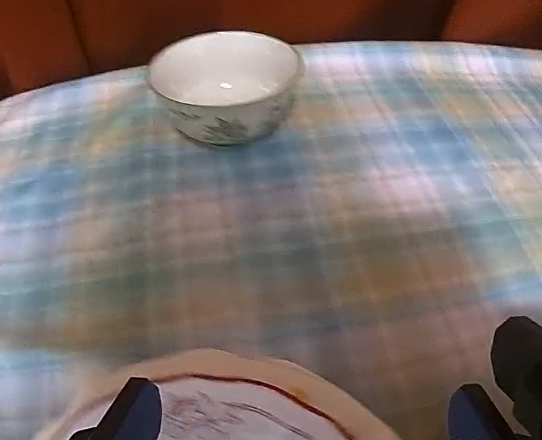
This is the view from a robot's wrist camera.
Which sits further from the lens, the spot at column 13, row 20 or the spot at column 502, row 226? The spot at column 13, row 20
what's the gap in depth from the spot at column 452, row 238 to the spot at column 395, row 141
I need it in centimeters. 7.4 cm
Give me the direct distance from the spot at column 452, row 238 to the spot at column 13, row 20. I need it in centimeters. 46.8 cm
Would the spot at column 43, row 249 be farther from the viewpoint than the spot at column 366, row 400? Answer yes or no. Yes
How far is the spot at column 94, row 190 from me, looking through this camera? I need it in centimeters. 35.5 cm
